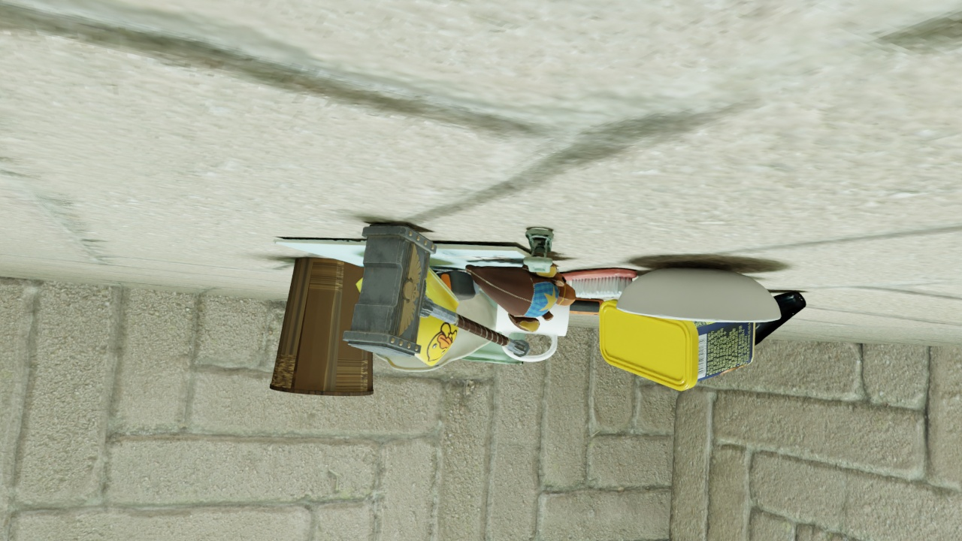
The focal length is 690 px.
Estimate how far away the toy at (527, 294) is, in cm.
68.6
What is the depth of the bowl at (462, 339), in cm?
95.1
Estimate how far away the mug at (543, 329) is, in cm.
89.9
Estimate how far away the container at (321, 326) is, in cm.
90.1
